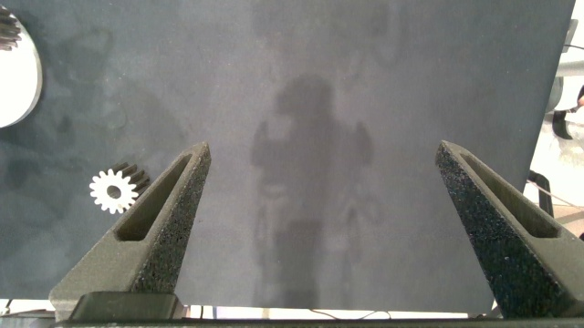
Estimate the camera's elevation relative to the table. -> 12.8 inches
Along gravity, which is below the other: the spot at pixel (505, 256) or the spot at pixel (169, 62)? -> The spot at pixel (169, 62)
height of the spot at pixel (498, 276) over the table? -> 9.9 inches
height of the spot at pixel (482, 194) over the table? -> 9.4 inches
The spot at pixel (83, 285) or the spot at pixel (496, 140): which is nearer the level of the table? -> The spot at pixel (496, 140)
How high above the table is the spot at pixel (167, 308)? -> 10.7 inches
